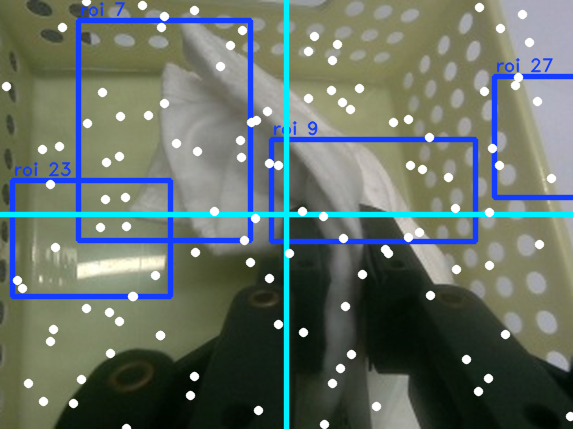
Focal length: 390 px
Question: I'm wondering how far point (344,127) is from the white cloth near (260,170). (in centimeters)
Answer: 12.9

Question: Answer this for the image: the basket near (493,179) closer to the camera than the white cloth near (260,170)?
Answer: no

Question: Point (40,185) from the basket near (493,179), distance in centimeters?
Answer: 20.3

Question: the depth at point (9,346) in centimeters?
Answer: 15.0

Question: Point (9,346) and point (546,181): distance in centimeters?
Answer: 21.6

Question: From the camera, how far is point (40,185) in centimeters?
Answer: 18.0

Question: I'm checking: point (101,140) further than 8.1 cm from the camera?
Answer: yes

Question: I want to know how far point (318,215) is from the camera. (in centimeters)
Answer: 9.7

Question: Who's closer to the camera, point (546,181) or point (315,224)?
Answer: point (315,224)

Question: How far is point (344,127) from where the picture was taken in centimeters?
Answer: 22.6

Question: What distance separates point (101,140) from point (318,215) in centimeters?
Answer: 14.2

